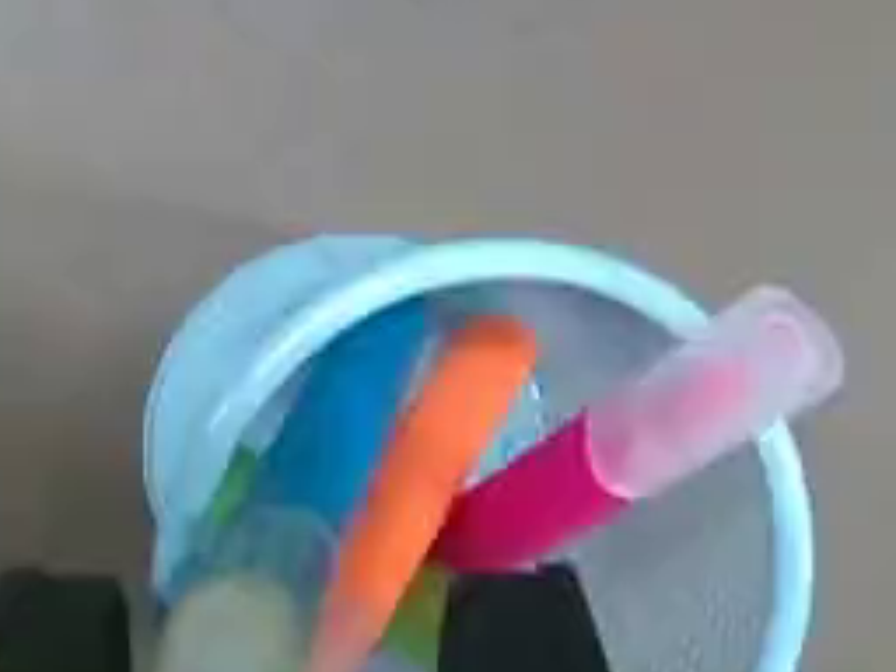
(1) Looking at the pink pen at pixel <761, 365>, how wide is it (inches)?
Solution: 0.6 inches
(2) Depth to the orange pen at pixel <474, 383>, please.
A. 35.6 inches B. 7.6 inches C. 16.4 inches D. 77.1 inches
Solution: B. 7.6 inches
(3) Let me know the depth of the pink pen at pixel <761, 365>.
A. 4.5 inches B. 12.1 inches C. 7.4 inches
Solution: C. 7.4 inches
